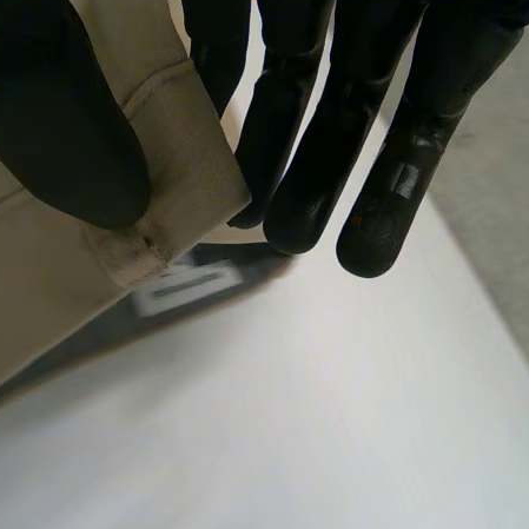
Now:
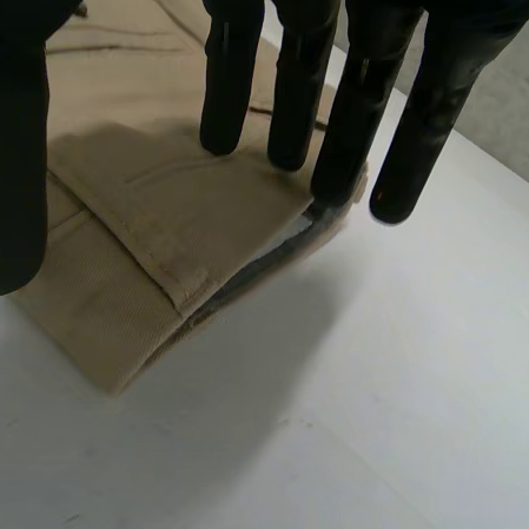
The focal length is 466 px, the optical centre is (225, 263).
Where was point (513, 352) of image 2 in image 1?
[380, 413]
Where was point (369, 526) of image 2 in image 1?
[204, 506]
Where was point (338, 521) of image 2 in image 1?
[183, 496]
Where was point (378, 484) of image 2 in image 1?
[224, 479]
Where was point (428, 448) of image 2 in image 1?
[275, 465]
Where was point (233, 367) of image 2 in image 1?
[149, 358]
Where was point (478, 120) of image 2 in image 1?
[453, 203]
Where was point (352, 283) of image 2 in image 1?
[274, 318]
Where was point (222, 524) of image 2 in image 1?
[96, 472]
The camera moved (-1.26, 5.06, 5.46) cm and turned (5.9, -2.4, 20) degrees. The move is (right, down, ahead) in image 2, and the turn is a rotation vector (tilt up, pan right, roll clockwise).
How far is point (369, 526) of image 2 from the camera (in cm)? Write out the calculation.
In image 1: (204, 506)
Lens distortion: small
Without the rotation = (204, 506) rotated by (-5.9, 2.4, -20) degrees = (321, 559)
Disparity in x = 321 - 369 = -48 px
Pixels from centre = 321 - 225 = 96 px
Depth = (focal length * move right - pixels from centre * move ahead) / disparity = (466 * (-1.26) - 96 * 5.46) / (-48) = (-587.16 - 524.16) / (-48) = -1111.32 / (-48) = 23.2 cm
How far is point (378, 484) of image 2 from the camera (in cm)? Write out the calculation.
In image 1: (224, 479)
Lens distortion: small
Without the rotation = (224, 479) rotated by (-5.9, 2.4, -20) degrees = (331, 523)
Disparity in x = 331 - 378 = -47 px
Pixels from centre = 331 - 225 = 106 px
Depth = (focal length * move right - pixels from centre * move ahead) / disparity = (466 * (-1.26) - 106 * 5.46) / (-47) = (-587.16 - 578.76) / (-47) = -1165.92 / (-47) = 24.8 cm
